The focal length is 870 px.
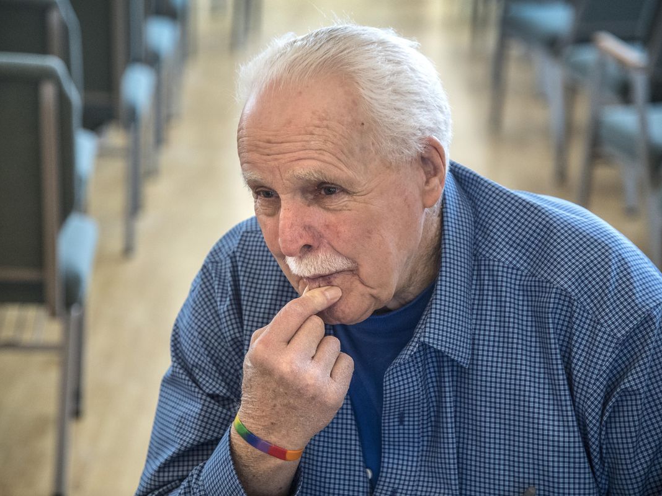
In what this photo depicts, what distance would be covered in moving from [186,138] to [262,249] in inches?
135

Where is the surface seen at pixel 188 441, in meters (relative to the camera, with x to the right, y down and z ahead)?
(-0.20, 0.27, 1.20)

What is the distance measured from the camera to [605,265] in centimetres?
117

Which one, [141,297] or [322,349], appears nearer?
[322,349]

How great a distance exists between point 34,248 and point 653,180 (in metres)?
2.07

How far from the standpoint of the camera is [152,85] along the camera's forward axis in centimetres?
373

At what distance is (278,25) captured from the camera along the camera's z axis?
6.68 meters

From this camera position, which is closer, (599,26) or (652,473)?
(652,473)

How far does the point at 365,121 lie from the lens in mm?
1066

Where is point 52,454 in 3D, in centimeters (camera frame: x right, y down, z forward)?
(-75, 55, 233)

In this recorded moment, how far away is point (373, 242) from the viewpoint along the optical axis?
112cm

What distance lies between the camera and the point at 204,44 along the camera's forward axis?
618 cm

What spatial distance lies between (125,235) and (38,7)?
112 centimetres

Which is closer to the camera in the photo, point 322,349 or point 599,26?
point 322,349

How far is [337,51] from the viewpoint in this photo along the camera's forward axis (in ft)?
3.55

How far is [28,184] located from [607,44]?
7.51ft

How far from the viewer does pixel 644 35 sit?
3.91m

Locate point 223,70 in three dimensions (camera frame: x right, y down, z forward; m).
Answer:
(-0.70, -1.16, 5.66)

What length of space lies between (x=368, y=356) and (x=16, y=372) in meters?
1.74

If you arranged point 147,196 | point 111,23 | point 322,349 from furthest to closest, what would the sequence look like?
1. point 147,196
2. point 111,23
3. point 322,349

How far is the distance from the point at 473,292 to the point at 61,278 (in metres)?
1.23

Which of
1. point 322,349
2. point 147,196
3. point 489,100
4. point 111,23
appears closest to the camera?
point 322,349

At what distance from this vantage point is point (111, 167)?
4.16 meters
